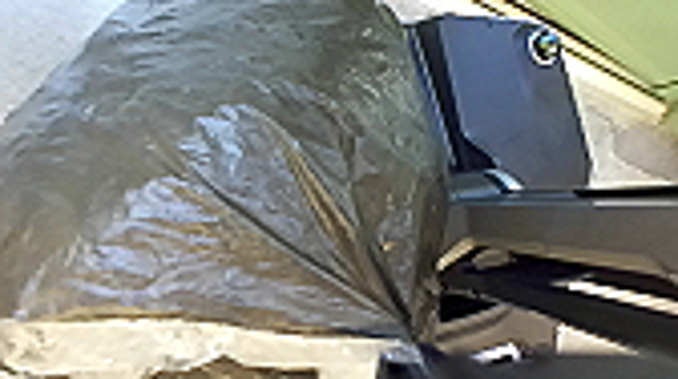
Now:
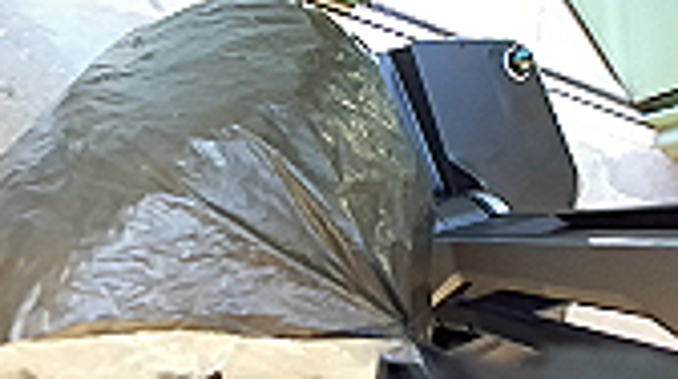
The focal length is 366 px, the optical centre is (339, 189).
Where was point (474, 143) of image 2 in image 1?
[491, 122]
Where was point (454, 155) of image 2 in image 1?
[470, 134]
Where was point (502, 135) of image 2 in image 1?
[520, 117]
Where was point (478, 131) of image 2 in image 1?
[496, 111]
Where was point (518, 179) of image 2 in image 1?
[531, 163]
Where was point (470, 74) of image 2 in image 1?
[494, 53]
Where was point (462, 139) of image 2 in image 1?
[479, 117]
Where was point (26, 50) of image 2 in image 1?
out of view
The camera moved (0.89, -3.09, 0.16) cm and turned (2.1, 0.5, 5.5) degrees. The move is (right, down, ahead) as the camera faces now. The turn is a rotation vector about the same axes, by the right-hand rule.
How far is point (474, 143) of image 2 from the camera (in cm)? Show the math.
In image 1: (491, 122)
Lens distortion: small
With the camera's turn undone = (491, 122) rotated by (-2.1, -0.5, -5.5) degrees = (480, 122)
Shift in y = 122 - 143 = -21 px
Pixels from centre = 122 - 189 = -67 px
Depth = (focal length · move down - pixels from centre · move ahead) / shift = (366 · (-3.09) - (-67) · 0.16) / (-21) = (-1130.94 - (-10.72)) / (-21) = -1120.22 / (-21) = 53.3 cm
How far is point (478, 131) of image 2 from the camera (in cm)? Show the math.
In image 1: (496, 111)
Lens distortion: small
With the camera's turn undone = (496, 111) rotated by (-2.1, -0.5, -5.5) degrees = (484, 111)
Shift in y = 111 - 131 = -20 px
Pixels from centre = 111 - 189 = -78 px
Depth = (focal length · move down - pixels from centre · move ahead) / shift = (366 · (-3.09) - (-78) · 0.16) / (-20) = (-1130.94 - (-12.48)) / (-20) = -1118.46 / (-20) = 55.9 cm
